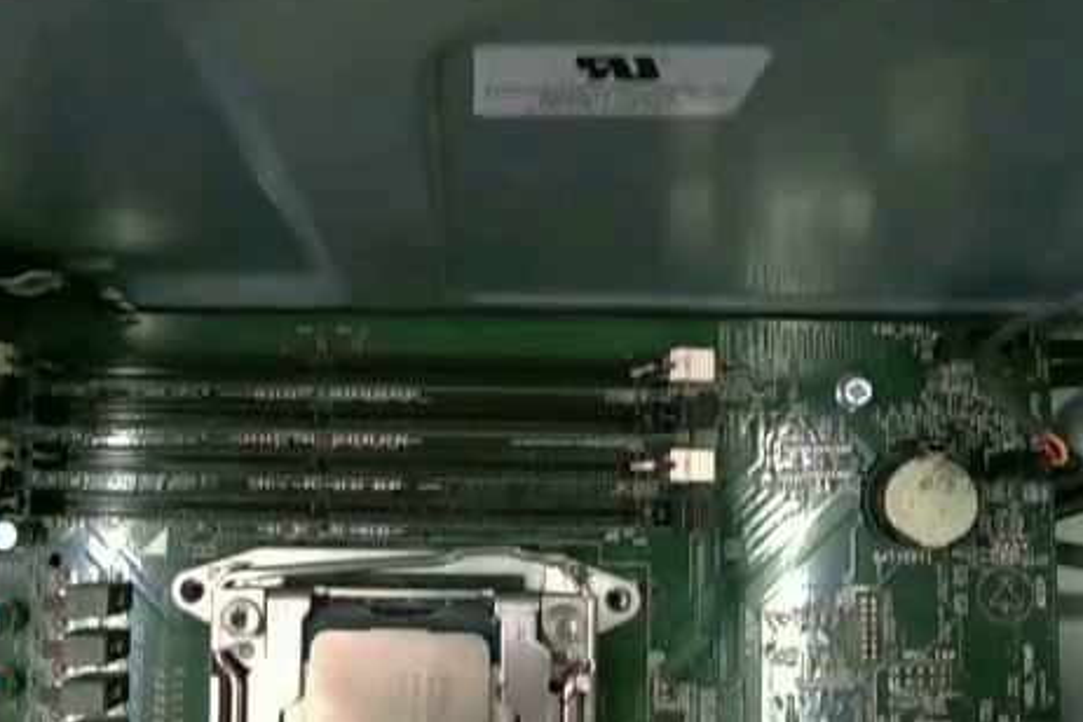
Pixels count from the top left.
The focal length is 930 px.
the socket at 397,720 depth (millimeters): 196
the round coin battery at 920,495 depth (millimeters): 198
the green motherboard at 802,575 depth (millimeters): 203
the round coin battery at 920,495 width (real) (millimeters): 24
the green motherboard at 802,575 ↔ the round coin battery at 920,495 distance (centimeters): 3.0
